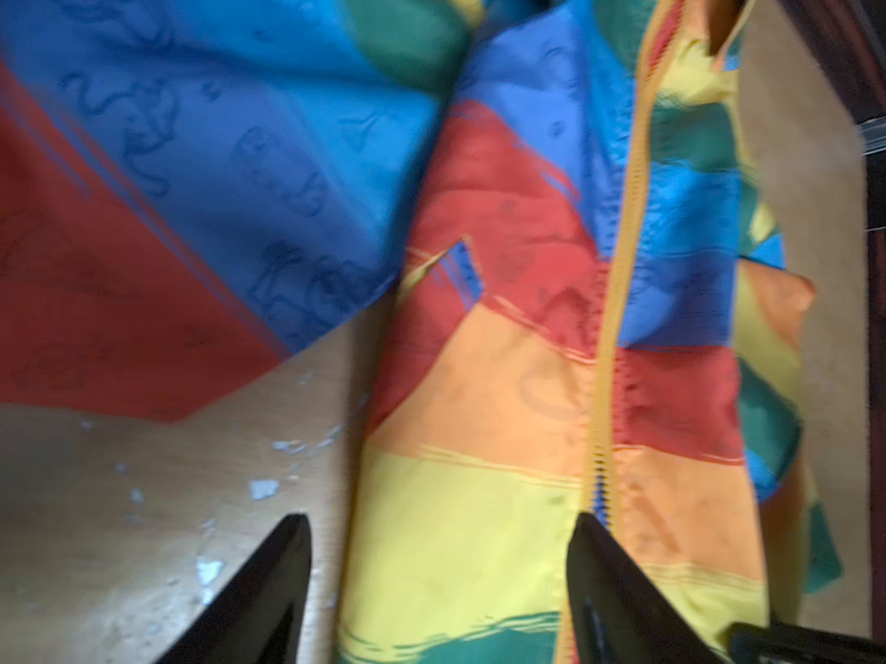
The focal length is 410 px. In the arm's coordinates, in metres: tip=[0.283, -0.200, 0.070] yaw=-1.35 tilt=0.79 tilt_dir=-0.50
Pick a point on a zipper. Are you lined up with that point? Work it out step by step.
Zipper: pixel (666, 22)
Where the gripper would land if lowered straight down: (330, 472)
Gap right in the image ≈ 0.192 m
Gap up in the image ≈ 0.225 m
Image right, in the arm's axes = (cos(yaw), sin(yaw)) = (cos(-1.35), sin(-1.35)) = (0.219, -0.976)
Image up, in the arm's axes = (-sin(yaw), cos(yaw)) = (0.976, 0.219)
Move = gap right × image right + gap up × image up = 0.192 × (0.219, -0.976) + 0.225 × (0.976, 0.219) = (0.262, -0.138) m
Goal = tip + move = (0.283, -0.200) + (0.262, -0.138) = (0.545, -0.338) m
Length of the move = √(0.262² + (-0.138)²) = 0.296 m
Lined up (within 0.02 m)? 0.296 ≥ 0.02, so no
